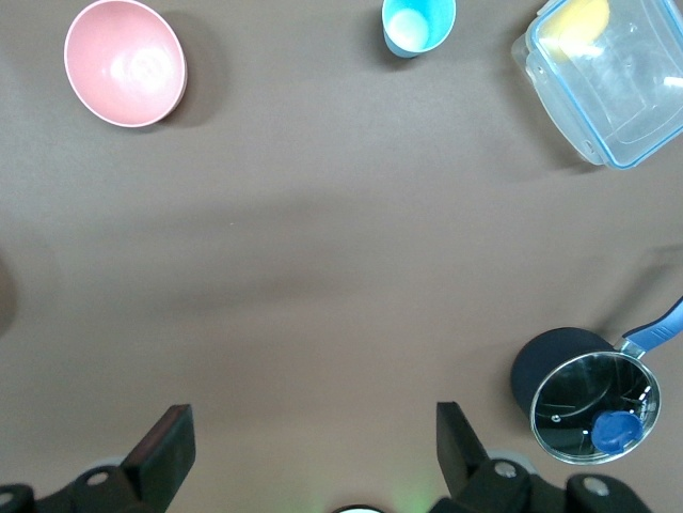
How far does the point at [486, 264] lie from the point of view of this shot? 582 millimetres.
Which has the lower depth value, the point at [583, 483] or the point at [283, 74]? The point at [583, 483].
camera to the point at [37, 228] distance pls 569 millimetres.
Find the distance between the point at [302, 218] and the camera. 566 millimetres.
